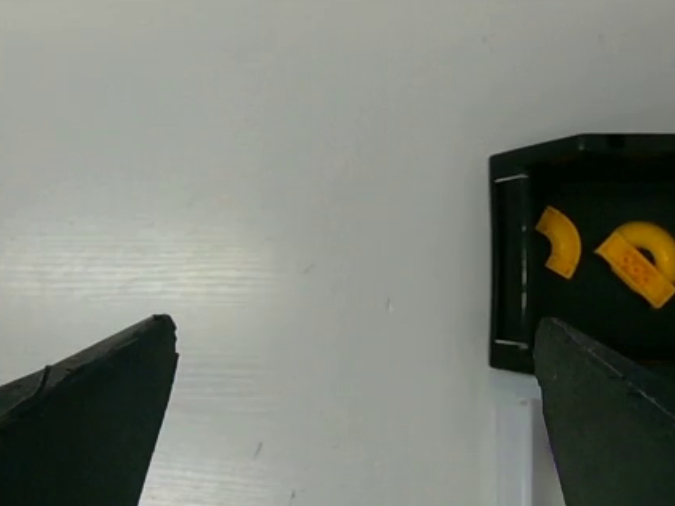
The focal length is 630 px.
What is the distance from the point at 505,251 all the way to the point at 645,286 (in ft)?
0.295

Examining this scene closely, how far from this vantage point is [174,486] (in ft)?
1.294

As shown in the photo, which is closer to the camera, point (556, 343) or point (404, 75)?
point (556, 343)

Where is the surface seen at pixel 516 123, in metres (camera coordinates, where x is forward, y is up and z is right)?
(0.377, 0.079, 0.109)

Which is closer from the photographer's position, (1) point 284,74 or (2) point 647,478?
(2) point 647,478

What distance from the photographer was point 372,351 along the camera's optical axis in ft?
1.252

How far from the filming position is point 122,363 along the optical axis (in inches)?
4.84

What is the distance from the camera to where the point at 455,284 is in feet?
1.236

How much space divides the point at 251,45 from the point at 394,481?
28.5 cm

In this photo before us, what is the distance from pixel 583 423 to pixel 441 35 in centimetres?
32.2

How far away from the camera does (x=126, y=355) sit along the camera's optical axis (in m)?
0.126

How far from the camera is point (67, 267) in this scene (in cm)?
41.1

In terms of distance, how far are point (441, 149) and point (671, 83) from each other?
0.473ft

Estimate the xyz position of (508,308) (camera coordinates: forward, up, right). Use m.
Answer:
(0.338, -0.031, 0.094)

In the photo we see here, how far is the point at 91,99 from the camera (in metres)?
0.415

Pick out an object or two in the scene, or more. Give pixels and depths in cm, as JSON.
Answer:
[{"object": "black bin", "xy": [506, 257], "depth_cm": 34.0}, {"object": "white bin", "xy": [513, 489], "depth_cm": 32.9}]

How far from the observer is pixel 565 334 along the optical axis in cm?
12.5

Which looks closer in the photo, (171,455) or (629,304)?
(629,304)
